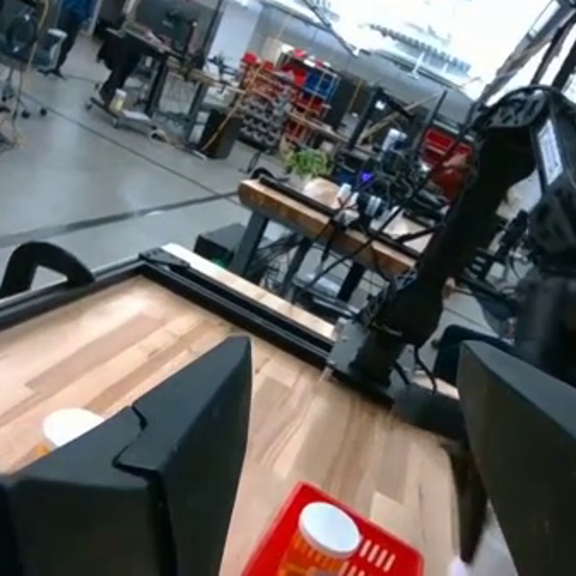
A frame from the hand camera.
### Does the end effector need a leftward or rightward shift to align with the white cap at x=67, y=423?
Left.

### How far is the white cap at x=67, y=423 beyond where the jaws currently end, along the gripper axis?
About 230 mm.

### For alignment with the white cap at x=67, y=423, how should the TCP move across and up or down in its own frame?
Left: 183 mm, down: 175 mm.

